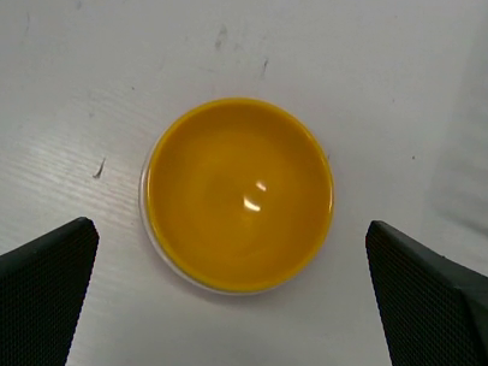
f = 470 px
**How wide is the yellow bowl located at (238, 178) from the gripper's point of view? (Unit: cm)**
11.2

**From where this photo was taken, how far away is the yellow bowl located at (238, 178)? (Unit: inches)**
11.7

